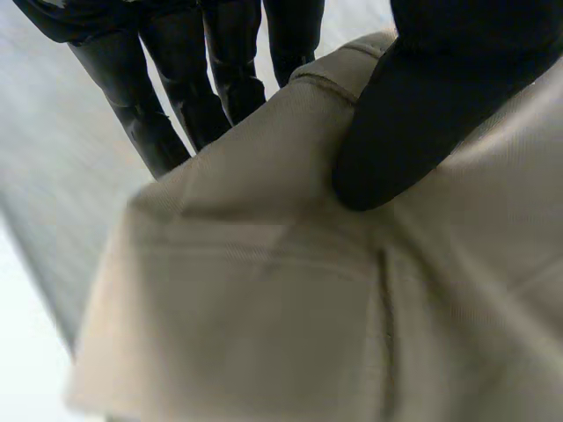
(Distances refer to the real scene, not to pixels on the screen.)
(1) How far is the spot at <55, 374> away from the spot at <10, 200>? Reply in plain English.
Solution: Straight-line distance, the spot at <55, 374> to the spot at <10, 200>: 30.0 cm.
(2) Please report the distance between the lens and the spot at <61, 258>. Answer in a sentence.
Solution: From the viewpoint of this photo, the spot at <61, 258> is 58.0 cm away.
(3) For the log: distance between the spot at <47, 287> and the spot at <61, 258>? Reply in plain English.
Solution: Straight-line distance, the spot at <47, 287> to the spot at <61, 258>: 5.1 cm.
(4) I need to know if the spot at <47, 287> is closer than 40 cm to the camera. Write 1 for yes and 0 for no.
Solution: 0
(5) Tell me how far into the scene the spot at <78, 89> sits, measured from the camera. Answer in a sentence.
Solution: The camera is separated from the spot at <78, 89> by 60.6 cm.
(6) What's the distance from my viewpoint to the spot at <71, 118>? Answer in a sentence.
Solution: The spot at <71, 118> sits 60.1 cm from the camera.
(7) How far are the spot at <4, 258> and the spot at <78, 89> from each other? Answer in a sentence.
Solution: A string stretched from the spot at <4, 258> to the spot at <78, 89> would measure 31.2 cm.
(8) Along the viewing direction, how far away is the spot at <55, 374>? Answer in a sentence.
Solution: From the look of it, the spot at <55, 374> is 53.7 cm from the camera.
